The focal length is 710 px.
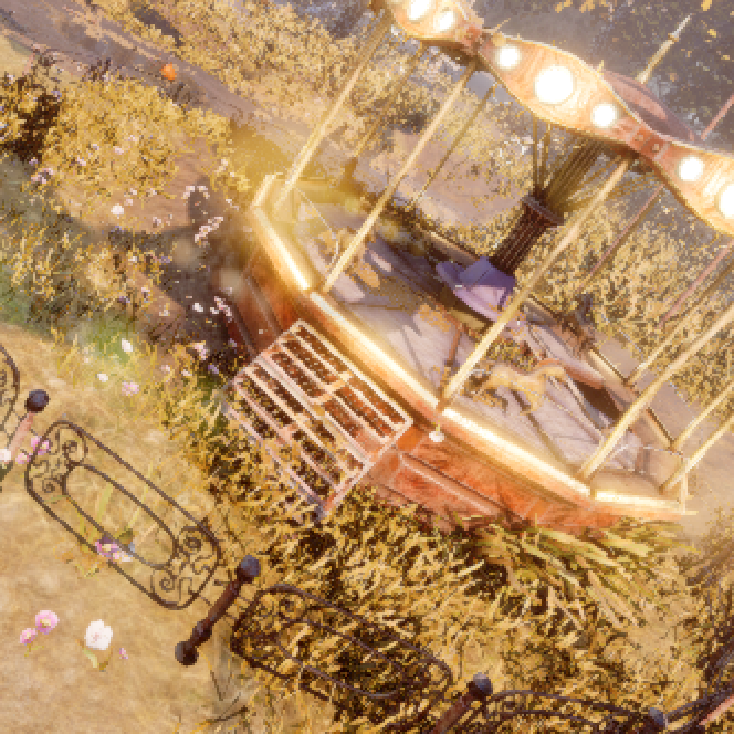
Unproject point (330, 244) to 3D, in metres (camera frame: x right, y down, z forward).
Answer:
(-0.59, -1.95, 10.85)

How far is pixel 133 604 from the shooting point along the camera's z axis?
5.74 meters

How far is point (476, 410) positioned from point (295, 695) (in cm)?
402

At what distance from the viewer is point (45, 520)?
5765 millimetres

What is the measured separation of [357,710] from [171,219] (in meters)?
8.21

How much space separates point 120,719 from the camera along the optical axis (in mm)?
5059

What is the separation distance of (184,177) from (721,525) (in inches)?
444

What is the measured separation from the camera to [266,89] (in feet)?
87.5

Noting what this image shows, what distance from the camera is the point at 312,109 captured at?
1073 inches

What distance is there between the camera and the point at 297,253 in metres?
9.47

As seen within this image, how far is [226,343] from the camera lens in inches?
402

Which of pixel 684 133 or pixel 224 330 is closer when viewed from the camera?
pixel 684 133

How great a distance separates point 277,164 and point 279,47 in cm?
1448

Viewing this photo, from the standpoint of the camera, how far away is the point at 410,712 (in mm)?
6403

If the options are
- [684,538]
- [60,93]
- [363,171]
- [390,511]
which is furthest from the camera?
[363,171]

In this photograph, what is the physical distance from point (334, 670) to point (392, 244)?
761cm

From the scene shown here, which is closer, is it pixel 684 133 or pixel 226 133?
pixel 684 133

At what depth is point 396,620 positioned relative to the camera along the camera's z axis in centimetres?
735

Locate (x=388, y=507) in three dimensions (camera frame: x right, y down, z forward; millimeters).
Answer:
(209, 1636, 9242)

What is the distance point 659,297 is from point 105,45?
61.3 ft

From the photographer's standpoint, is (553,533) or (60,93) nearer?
(553,533)

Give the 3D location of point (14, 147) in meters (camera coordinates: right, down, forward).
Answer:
(-5.45, -3.38, 10.03)

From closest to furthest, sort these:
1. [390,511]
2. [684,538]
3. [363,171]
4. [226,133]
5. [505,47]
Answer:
[505,47] → [390,511] → [684,538] → [226,133] → [363,171]
